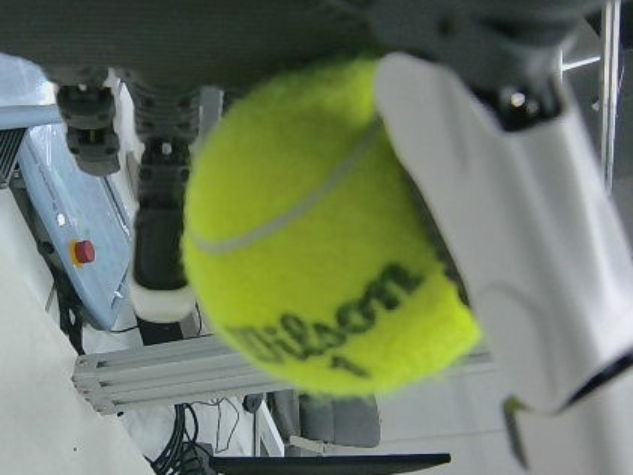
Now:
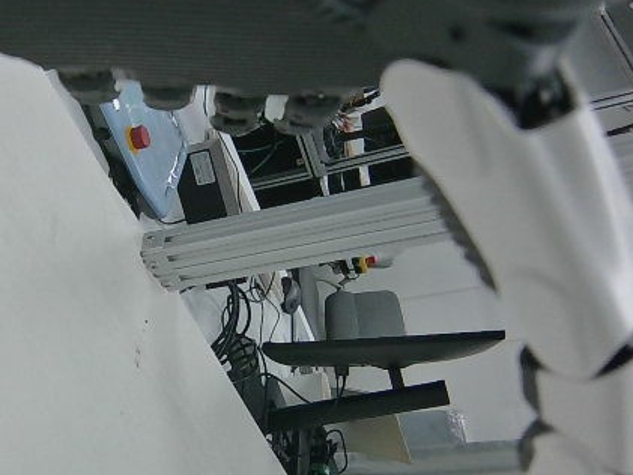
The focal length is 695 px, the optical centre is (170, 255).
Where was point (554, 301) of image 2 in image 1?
on the gripper
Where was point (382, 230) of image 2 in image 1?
hidden
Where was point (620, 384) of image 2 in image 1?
on the gripper
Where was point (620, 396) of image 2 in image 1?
on the gripper
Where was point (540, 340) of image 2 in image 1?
on the gripper
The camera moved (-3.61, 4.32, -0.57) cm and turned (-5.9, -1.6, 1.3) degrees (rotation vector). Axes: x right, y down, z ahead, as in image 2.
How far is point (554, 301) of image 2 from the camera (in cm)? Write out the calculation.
In image 1: it moves with the camera, so can't triangulate
Depth ≈ 7.8 cm
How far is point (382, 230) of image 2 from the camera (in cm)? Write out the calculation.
In image 1: hidden, so can't triangulate
Depth ≈ 56.5 cm
